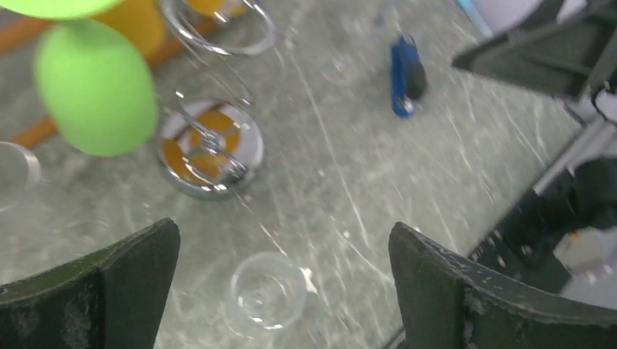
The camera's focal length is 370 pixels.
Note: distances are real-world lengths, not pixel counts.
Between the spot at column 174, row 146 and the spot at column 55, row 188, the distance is 14.9 cm.
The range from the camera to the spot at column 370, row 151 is 56.9 cm.
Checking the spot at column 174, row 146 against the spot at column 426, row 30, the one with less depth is the spot at column 174, row 146.
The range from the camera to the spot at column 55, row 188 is 44.0 cm.
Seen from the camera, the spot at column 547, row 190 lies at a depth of 60.1 cm.
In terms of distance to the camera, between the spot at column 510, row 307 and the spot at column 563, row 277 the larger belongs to the spot at column 563, row 277.
